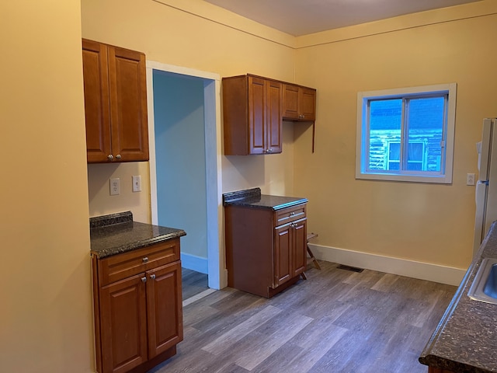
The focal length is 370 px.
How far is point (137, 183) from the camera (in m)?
2.895
